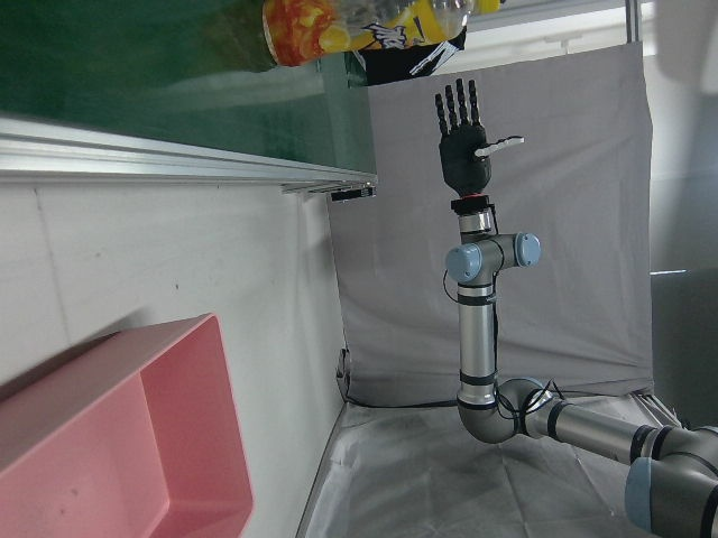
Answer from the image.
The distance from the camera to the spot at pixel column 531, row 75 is 1.5 m.
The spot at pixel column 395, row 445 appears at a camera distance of 1.4 m.
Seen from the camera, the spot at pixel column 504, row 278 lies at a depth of 1.6 m.
